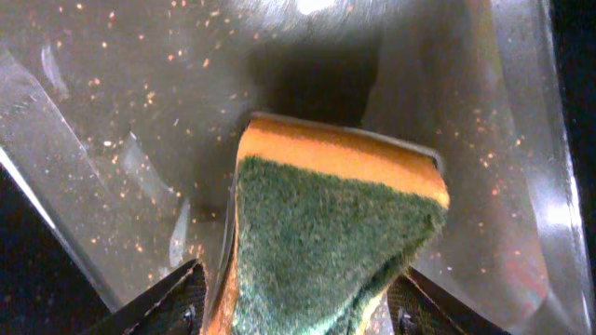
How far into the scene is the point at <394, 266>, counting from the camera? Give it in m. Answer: 0.079 meters.
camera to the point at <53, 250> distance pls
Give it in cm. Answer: 11.2 centimeters.
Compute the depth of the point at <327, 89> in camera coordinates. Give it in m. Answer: 0.091 meters.
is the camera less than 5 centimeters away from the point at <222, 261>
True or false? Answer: False.
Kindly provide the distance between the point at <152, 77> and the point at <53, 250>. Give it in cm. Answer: 7.7 centimeters.
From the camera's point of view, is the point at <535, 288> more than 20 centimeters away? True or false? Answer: False.
